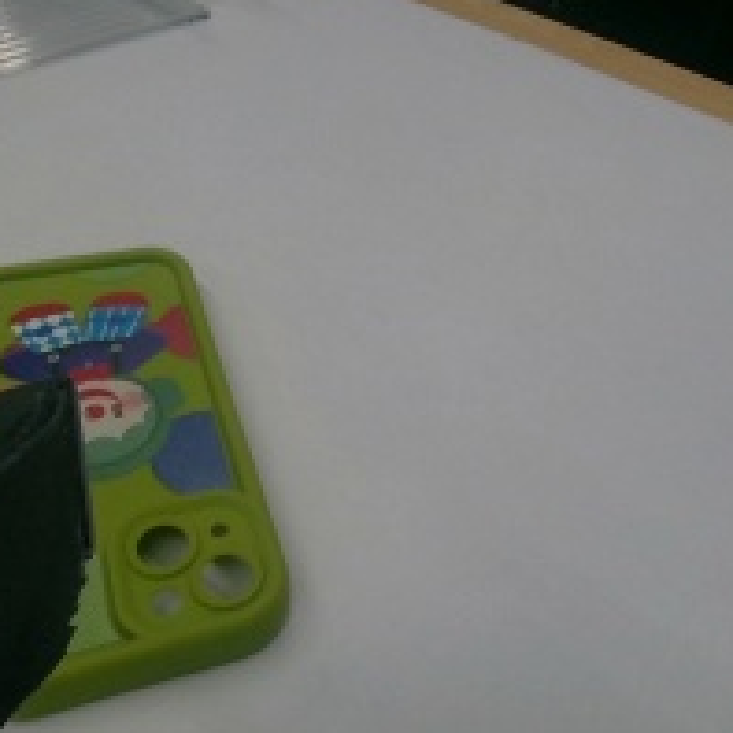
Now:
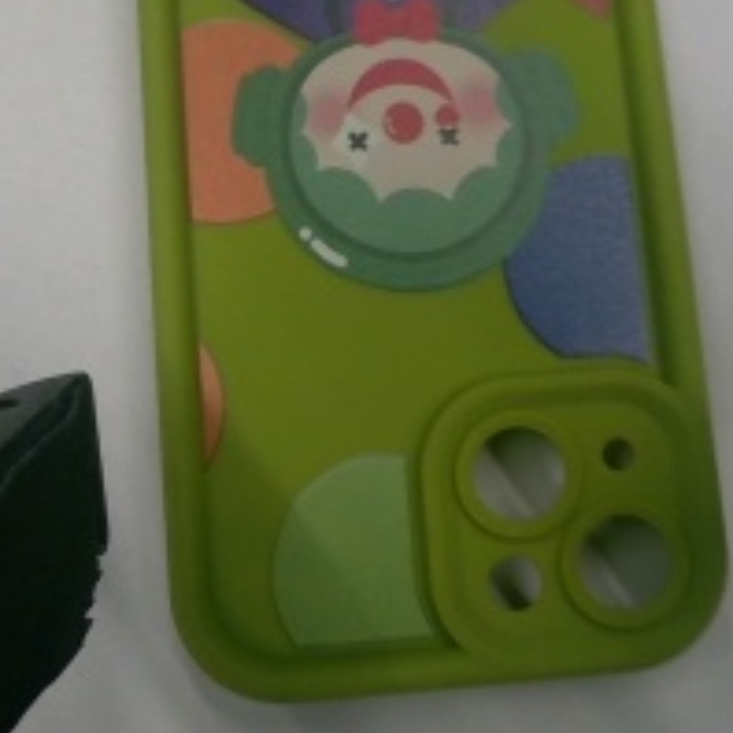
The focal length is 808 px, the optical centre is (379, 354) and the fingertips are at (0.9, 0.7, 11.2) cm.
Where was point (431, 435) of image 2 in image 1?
[110, 536]
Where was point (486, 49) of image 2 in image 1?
[136, 379]
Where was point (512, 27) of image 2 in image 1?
[149, 369]
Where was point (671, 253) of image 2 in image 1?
[243, 446]
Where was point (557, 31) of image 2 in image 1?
[170, 368]
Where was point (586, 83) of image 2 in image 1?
[187, 375]
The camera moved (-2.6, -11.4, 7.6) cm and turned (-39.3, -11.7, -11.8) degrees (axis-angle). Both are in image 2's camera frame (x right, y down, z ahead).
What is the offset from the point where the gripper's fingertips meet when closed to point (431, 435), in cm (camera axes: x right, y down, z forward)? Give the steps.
Same point in image 1: (110, 536)
Lens distortion: small
With the camera's turn undone = (110, 536) rotated by (39.3, 11.7, 11.8) degrees = (299, -92)
Parallax in y = -92 - 435 = -527 px
Pixels from centre = -92 - 354 = -446 px
Depth = (focal length · move down - pixels from centre · move ahead) / parallax = (808 · (-11.4) - (-446) · 7.6) / (-527) = (-9211.2 - (-3389.6)) / (-527) = -5821.6 / (-527) = 11.0 cm
Right of the camera = (x - centre x) · depth / focal length = (431 - 379) · 11.0 / 808 = 0.7 cm
Down from the camera = (y - centre y) · depth / focal length = (435 - 354) · 11.0 / 808 = 1.1 cm
From the fingertips = (right, down, depth) - fingertips = (0.7, 1.1, 11.0) - (0.9, 0.7, 11.2) = (-0.2, 0.4, -0.2) cm
If I closed now, would that point be between the fingertips? yes
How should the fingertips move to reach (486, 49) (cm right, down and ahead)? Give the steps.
Same point in image 1: (136, 379)
Lens distortion: small
With the camera's turn undone = (136, 379) rotated by (39.3, 11.7, 11.8) degrees = (340, -301)
Parallax in y = -301 - 49 = -350 px
Pixels from centre = -301 - 354 = -655 px
Depth = (focal length · move down - pixels from centre · move ahead) / parallax = (808 · (-11.4) - (-655) · 7.6) / (-350) = (-9211.2 - (-4978)) / (-350) = -4233.2 / (-350) = 12.1 cm
Right of the camera = (x - centre x) · depth / focal length = (486 - 379) · 12.1 / 808 = 1.6 cm
Down from the camera = (y - centre y) · depth / focal length = (49 - 354) · 12.1 / 808 = -4.6 cm
From the fingertips = (right, down, depth) - fingertips = (1.6, -4.6, 12.1) - (0.9, 0.7, 11.2) = (0.7, -5.3, 0.9) cm
If I closed now, would that point be between the fingertips? no
